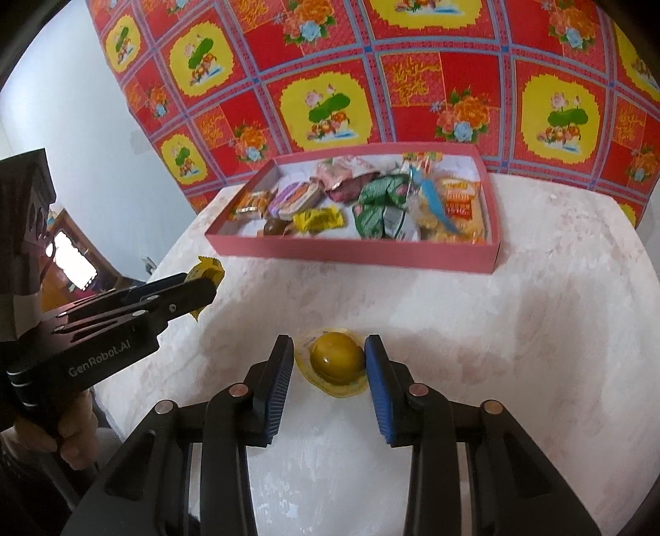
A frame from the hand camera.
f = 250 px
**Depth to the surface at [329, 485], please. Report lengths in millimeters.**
110 millimeters

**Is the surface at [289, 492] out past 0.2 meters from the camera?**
Nope

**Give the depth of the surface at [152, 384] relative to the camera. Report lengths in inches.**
7.3 inches

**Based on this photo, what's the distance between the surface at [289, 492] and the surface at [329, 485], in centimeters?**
2.6 centimeters

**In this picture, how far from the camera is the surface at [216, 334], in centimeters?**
20.2 centimeters

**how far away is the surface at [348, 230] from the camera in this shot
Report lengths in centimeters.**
23.7 centimeters

